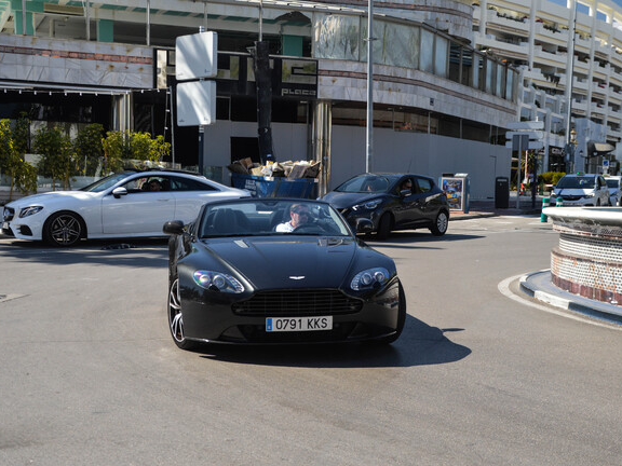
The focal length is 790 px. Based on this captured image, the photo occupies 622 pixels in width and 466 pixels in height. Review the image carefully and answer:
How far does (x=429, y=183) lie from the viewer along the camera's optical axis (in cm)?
2021

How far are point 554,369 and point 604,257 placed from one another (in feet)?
11.1

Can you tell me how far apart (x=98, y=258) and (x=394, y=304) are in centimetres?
847

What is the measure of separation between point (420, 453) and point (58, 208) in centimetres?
1257

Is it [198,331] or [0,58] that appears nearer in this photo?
[198,331]

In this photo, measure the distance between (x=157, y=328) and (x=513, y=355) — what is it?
11.0ft

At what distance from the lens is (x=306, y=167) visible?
2292cm

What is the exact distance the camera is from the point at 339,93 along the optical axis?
33152 mm

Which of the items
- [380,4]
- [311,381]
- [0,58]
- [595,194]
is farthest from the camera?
[380,4]

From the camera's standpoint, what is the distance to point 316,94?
1291 inches

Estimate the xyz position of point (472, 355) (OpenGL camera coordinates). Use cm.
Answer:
(138, -105, -675)

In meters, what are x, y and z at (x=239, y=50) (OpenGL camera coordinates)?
(-2.97, 7.56, -32.61)

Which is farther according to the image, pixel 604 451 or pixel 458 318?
pixel 458 318

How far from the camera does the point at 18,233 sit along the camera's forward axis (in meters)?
15.4

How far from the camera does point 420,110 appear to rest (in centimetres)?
3795

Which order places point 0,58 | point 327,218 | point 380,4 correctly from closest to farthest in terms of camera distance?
point 327,218, point 0,58, point 380,4

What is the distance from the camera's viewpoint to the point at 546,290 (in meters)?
10.2

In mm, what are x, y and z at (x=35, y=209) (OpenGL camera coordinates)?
(-5363, 451, -15358)

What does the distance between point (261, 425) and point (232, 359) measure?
69.2 inches

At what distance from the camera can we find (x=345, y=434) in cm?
456

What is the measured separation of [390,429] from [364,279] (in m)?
1.92

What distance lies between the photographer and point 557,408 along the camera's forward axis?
17.0 feet

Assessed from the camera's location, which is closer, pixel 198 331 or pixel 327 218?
pixel 198 331
